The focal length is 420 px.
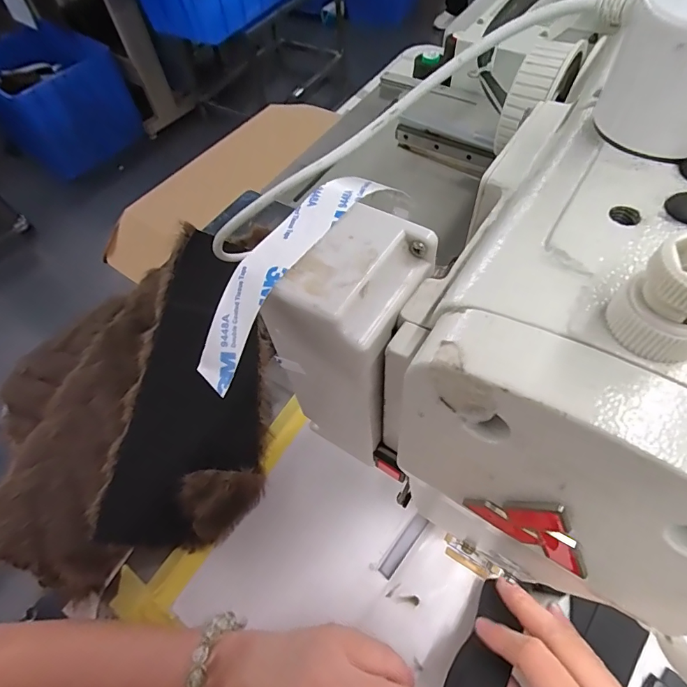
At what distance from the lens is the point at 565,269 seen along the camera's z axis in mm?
106

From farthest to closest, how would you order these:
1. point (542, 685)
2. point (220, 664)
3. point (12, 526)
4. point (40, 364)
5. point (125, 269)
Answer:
point (125, 269), point (40, 364), point (12, 526), point (220, 664), point (542, 685)

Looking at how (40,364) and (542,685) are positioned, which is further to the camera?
(40,364)

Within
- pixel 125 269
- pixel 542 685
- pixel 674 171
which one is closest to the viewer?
pixel 674 171

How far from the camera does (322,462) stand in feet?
1.12

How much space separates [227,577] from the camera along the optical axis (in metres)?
0.31

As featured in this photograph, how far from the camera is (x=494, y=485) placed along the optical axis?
123 mm

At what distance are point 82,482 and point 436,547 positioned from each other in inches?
10.80

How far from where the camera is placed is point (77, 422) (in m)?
0.35

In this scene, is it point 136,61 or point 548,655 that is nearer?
point 548,655

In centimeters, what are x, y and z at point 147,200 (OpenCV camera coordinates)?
(-27.9, -20.4, 60.3)

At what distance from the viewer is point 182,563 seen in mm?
312

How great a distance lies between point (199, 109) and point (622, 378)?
8.117 ft

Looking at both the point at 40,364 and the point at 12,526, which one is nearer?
the point at 12,526

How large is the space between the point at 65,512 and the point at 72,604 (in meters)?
0.06

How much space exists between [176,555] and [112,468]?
0.08m

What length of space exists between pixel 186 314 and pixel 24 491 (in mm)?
185

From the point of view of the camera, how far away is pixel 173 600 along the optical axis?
30.2 centimetres

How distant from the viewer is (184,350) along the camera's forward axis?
350 millimetres

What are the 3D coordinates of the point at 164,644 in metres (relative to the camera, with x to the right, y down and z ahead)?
(-0.105, 0.175, 0.247)

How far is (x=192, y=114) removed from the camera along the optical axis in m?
2.10

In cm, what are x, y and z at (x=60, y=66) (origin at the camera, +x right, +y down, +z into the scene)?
(-139.6, -136.5, 208.4)

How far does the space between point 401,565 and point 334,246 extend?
0.26 metres
